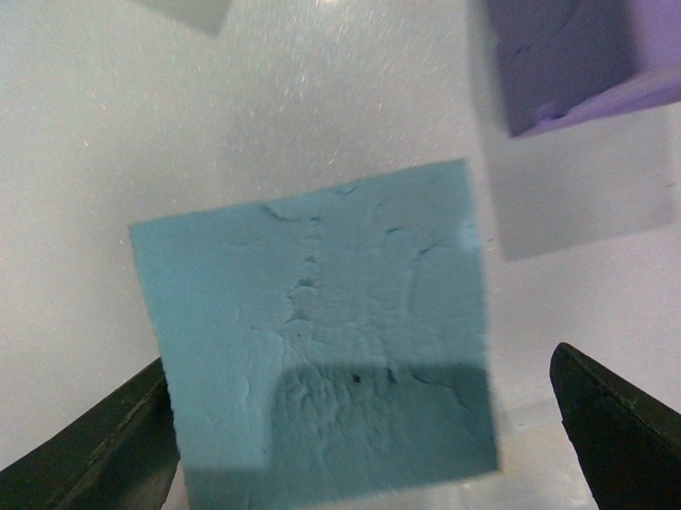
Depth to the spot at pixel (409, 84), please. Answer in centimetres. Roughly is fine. 14 centimetres
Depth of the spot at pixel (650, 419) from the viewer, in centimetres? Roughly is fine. 7 centimetres
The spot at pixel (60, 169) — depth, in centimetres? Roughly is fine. 14 centimetres
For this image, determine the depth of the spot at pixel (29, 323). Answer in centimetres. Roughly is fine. 14 centimetres
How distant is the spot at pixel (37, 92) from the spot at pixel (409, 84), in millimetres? 120 millimetres
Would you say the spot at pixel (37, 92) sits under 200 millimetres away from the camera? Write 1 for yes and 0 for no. 1
